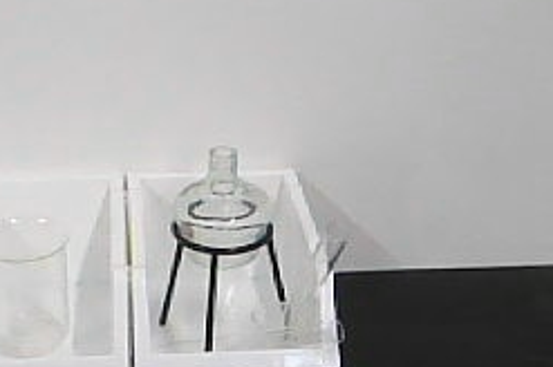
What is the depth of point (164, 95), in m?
0.980
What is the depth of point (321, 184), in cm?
102.3
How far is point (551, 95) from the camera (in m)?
1.005
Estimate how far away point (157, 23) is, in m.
0.951
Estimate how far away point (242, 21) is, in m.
0.957
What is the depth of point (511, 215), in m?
1.049
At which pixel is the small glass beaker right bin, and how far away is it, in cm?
(312, 289), 83.8 cm
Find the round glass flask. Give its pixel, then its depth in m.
(211, 211), 0.888 m
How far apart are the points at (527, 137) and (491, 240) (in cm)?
10.6
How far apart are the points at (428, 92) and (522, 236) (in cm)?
18.4
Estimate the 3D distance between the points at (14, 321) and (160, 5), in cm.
30.0
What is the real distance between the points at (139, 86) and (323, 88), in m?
0.164
